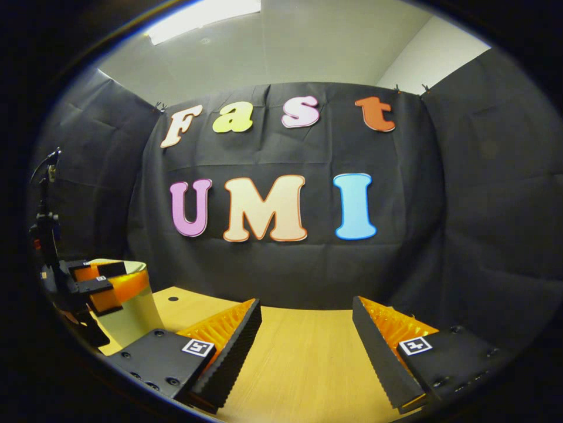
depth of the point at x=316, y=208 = 28.9 inches.
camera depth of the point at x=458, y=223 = 21.0 inches.
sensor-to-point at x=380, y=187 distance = 27.2 inches.
